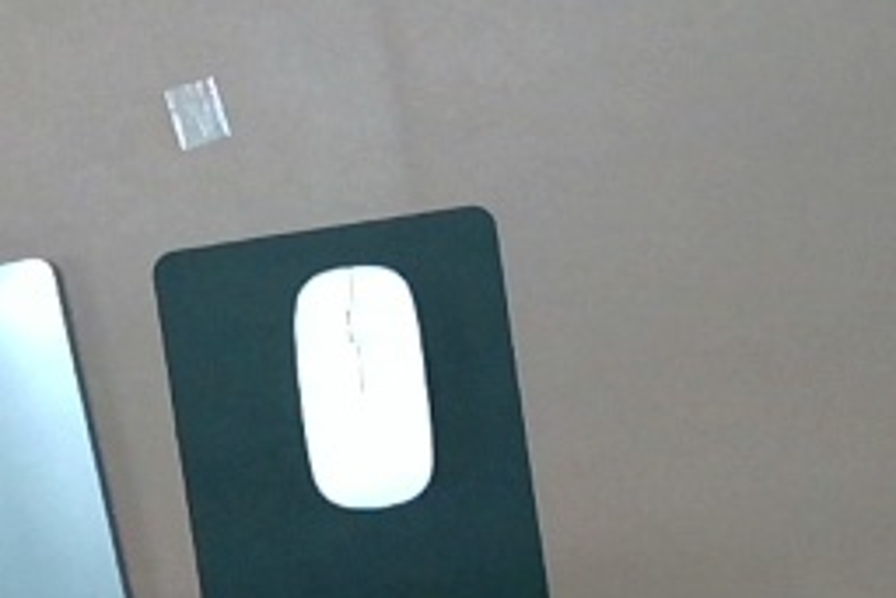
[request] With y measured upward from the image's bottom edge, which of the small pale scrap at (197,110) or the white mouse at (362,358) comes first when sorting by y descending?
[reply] the small pale scrap
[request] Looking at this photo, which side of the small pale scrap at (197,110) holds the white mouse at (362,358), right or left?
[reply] right
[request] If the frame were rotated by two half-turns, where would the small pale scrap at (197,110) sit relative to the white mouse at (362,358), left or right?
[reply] left
